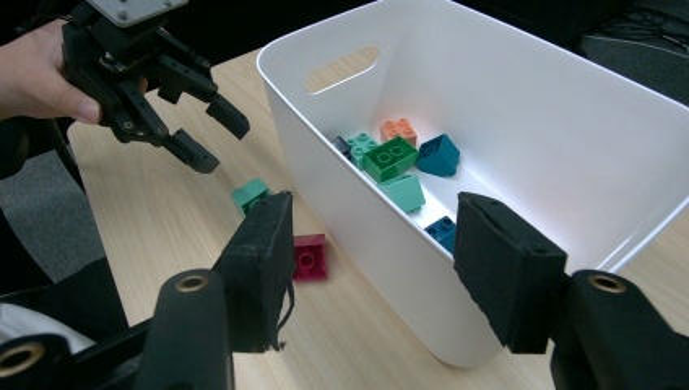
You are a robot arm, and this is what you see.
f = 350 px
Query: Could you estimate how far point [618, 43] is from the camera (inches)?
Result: 65.1in or so.
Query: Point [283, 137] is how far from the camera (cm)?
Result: Estimated at 28.1cm.
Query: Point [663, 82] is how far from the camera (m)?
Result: Point [663, 82] sits about 1.458m away.
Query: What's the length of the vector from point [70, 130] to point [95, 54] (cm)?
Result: It's about 26.6cm.
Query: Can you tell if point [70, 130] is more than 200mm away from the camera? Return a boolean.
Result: true
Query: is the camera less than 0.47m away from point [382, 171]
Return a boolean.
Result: true
